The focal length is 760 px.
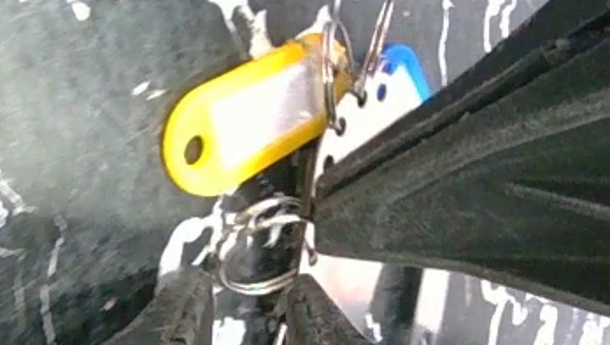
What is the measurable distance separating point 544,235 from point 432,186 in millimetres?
25

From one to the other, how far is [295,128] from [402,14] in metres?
0.05

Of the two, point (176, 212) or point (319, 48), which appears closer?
point (176, 212)

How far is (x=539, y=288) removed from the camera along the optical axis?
0.15 meters

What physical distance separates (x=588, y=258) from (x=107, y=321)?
0.297 feet

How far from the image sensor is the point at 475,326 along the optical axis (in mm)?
265

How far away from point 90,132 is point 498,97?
0.07 metres

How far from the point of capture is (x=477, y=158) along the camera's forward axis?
0.13m

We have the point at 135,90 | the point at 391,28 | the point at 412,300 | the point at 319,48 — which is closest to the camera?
the point at 135,90

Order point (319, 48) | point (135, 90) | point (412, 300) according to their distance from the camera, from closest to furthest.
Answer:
point (135, 90), point (319, 48), point (412, 300)

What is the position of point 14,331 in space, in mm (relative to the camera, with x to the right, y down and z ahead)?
(-47, 26, 119)

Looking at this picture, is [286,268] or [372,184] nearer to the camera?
[372,184]

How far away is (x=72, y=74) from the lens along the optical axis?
11.9 centimetres

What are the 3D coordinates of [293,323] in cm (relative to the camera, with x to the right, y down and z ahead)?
(-0.2, 2.6, 13.2)

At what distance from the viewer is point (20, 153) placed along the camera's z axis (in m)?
0.11

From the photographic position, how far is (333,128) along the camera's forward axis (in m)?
0.17

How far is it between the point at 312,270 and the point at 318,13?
5.9 centimetres

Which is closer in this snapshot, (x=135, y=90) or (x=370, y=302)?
(x=135, y=90)

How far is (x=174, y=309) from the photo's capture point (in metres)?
0.12

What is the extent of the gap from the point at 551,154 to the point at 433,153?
1.9cm

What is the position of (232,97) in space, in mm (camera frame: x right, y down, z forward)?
(-14, -14, 145)

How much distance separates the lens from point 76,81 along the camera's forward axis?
4.72 inches

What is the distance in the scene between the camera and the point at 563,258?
0.482 ft
